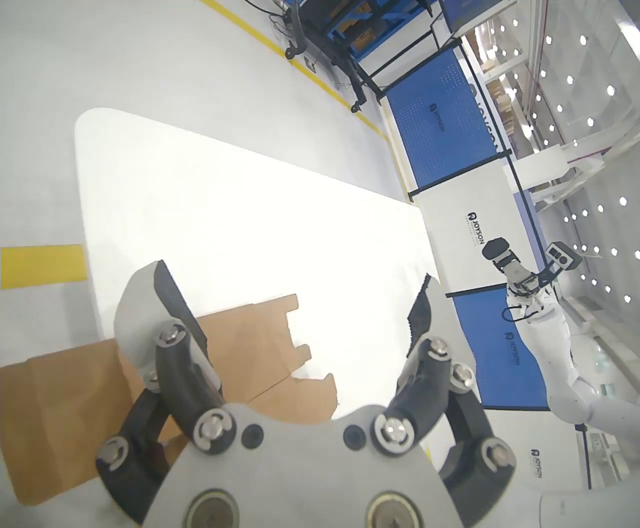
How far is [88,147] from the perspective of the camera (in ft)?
0.54

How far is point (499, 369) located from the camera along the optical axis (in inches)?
109.25

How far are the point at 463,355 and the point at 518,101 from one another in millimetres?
6541

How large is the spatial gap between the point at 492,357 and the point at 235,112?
3.63 meters

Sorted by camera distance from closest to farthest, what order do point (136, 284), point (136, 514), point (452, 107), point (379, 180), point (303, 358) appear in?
point (136, 514), point (136, 284), point (303, 358), point (379, 180), point (452, 107)

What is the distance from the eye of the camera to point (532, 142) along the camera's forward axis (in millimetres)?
4061

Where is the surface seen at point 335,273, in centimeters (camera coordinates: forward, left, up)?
(37.1, -4.6, -0.7)

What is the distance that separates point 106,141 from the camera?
0.574 feet

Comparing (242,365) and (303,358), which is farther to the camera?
(303,358)

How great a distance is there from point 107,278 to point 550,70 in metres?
6.82

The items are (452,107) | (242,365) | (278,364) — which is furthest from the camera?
(452,107)

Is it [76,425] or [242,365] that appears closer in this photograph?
[76,425]

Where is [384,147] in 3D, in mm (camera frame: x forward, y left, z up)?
(2972, -988, 1524)

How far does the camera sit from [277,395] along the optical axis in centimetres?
21.8

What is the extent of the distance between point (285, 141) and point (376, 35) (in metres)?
2.20

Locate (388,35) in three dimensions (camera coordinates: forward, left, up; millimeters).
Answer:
(2430, -899, 2526)

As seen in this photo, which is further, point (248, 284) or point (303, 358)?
point (303, 358)

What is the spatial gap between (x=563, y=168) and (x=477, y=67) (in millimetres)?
2145

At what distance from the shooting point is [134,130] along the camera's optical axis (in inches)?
7.57

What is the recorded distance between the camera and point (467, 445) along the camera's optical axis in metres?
0.07

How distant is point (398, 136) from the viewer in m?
3.33

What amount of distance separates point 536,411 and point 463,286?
1653 mm

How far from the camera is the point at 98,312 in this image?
15.0cm
